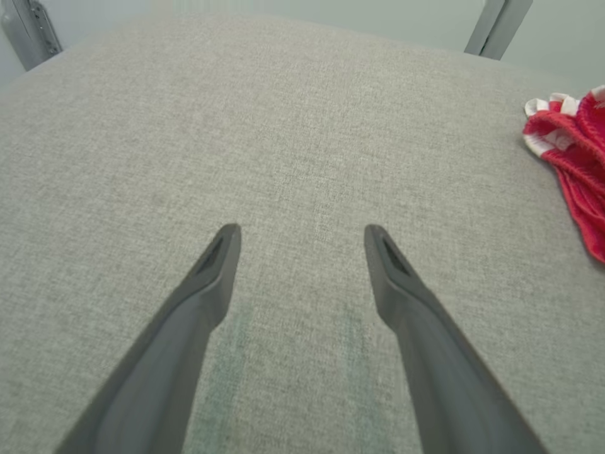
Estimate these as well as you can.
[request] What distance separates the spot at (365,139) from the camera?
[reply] Roughly 205mm
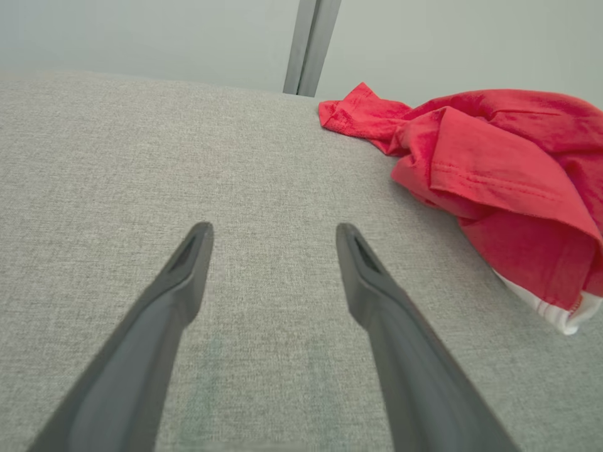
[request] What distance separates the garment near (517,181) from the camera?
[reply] Roughly 187mm
